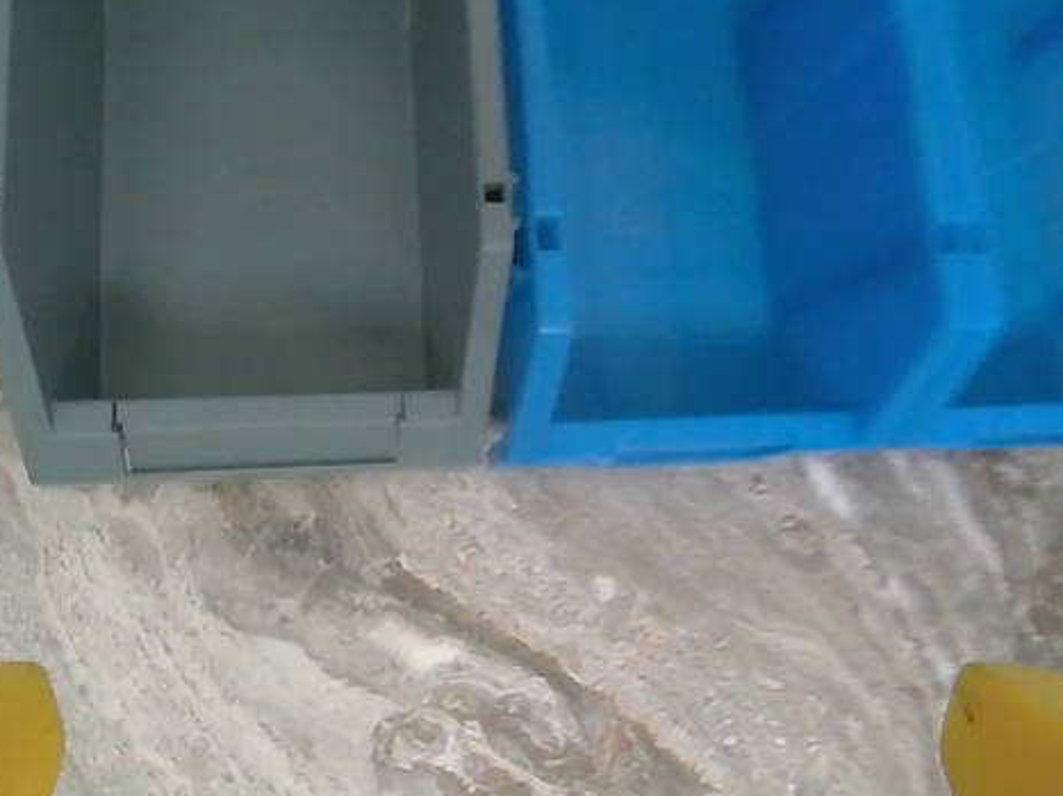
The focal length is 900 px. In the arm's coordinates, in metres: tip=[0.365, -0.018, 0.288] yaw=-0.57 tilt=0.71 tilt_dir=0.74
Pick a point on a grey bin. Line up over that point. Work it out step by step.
Grey bin: pixel (240, 214)
Going straight down, the gripper lands at: (350, 621)
Gap right in the image ≈ -0.052 m
Gap up in the image ≈ 0.164 m
Image right, in the arm's axes = (cos(yaw), sin(yaw)) = (cos(-0.57), sin(-0.57)) = (0.842, -0.540)
Image up, in the arm's axes = (-sin(yaw), cos(yaw)) = (0.540, 0.842)
Move = gap right × image right + gap up × image up = -0.052 × (0.842, -0.540) + 0.164 × (0.540, 0.842) = (0.045, 0.166) m
New position = tip + move = (0.365, -0.018) + (0.045, 0.166) = (0.410, 0.148) m
Distance to move = √(0.045² + 0.166²) = 0.172 m
Lined up before moving (within 0.02 m)? 0.172 ≥ 0.02, so no
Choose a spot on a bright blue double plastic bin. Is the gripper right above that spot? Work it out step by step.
Bright blue double plastic bin: pixel (857, 92)
Going straight down, the gripper lands at: (350, 621)
Gap right in the image ≈ 0.179 m
Gap up in the image ≈ 0.198 m
Image right, in the arm's axes = (cos(yaw), sin(yaw)) = (cos(-0.57), sin(-0.57)) = (0.842, -0.540)
Image up, in the arm's axes = (-sin(yaw), cos(yaw)) = (0.540, 0.842)
Move = gap right × image right + gap up × image up = 0.179 × (0.842, -0.540) + 0.198 × (0.540, 0.842) = (0.258, 0.070) m
New position = tip + move = (0.365, -0.018) + (0.258, 0.070) = (0.623, 0.052) m
Distance to move = √(0.258² + 0.070²) = 0.267 m
Lined up (within 0.02 m)? 0.267 ≥ 0.02, so no
